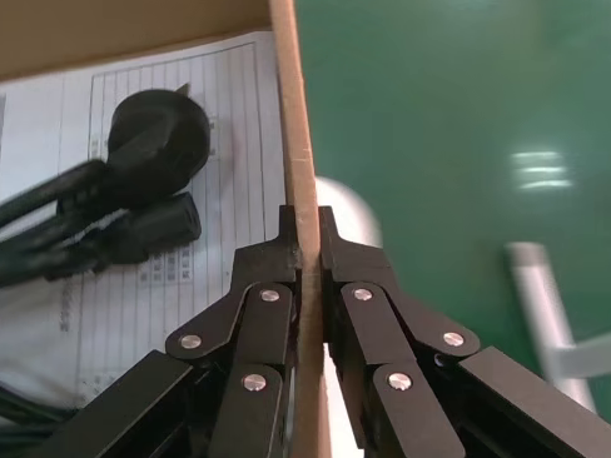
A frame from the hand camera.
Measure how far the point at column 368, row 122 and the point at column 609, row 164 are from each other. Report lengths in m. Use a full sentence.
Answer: Taking depth into account, the point at column 368, row 122 and the point at column 609, row 164 are 0.189 meters apart.
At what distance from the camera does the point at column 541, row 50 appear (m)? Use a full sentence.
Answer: The point at column 541, row 50 lies at roughly 0.451 meters from the camera.
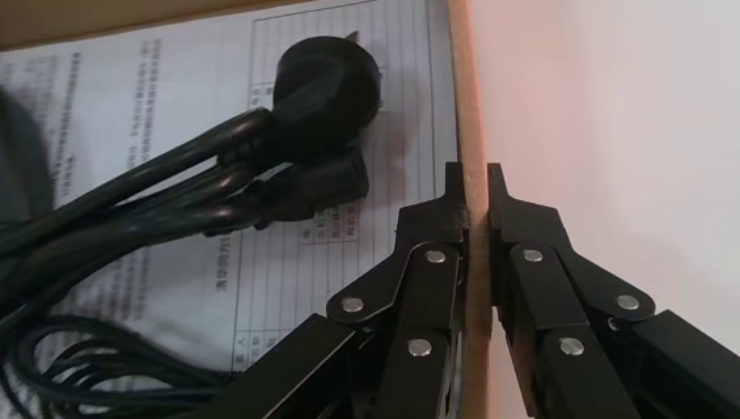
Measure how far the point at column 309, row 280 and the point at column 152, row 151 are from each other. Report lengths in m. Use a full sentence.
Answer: Taking depth into account, the point at column 309, row 280 and the point at column 152, row 151 are 0.081 meters apart.
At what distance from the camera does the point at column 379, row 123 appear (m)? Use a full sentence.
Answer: The point at column 379, row 123 lies at roughly 0.203 meters from the camera.
